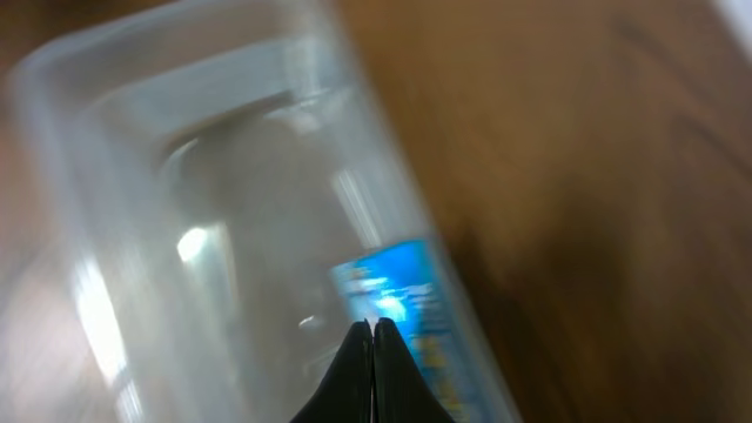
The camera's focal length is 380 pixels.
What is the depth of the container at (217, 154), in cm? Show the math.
Physical size ≈ 22.7 cm
Edges: (77, 310), (410, 181)
Size in pixels = √((410 - 77)² + (310 - 181)²) = 357 px
Depth = focal length · physical size / size in pixels = 380 · 22.7 / 357 = 24.2 cm
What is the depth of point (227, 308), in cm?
24.2
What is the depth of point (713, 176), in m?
0.303
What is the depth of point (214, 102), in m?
0.263
